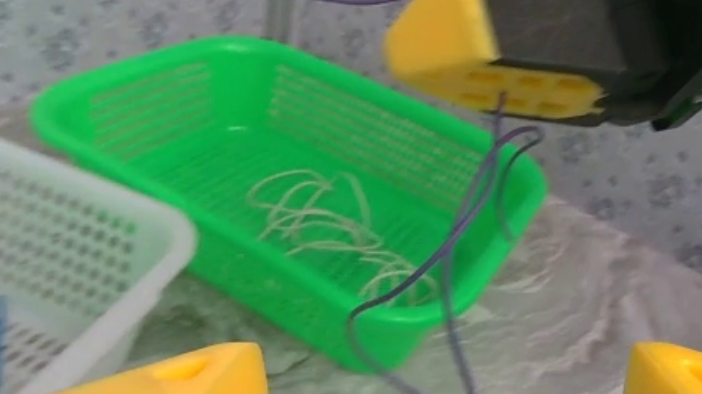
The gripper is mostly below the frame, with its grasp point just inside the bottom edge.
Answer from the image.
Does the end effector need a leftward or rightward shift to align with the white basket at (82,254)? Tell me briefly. The white basket is positioned to the gripper's left.
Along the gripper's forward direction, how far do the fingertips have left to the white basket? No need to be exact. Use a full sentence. Along where the gripper points, the separation between its tips and the white basket is 252 mm.
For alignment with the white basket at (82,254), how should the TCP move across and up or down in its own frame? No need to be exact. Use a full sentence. It's 232 mm left and 160 mm down in the gripper's frame.
